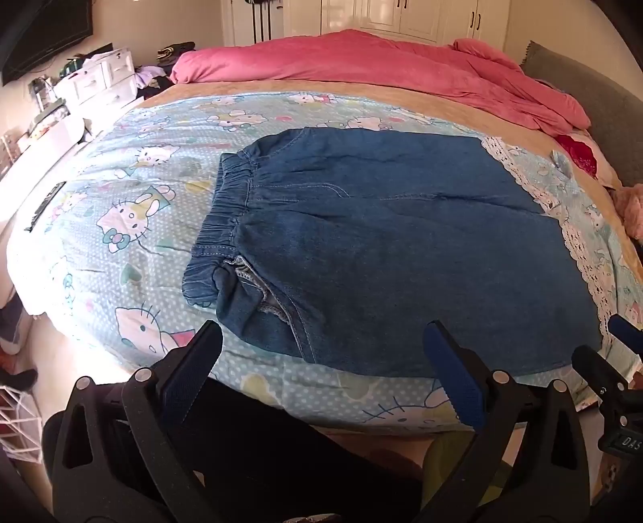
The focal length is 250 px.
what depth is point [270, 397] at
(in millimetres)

I'd say 154 millimetres.

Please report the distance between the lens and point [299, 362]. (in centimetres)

Around 16.1 centimetres.

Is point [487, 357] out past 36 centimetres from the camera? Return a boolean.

False

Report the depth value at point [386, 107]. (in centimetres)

It's roughly 44.7 centimetres from the lens.

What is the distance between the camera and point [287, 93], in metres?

0.490 metres from the camera.

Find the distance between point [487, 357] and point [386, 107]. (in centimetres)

That's roughly 49.5 centimetres.

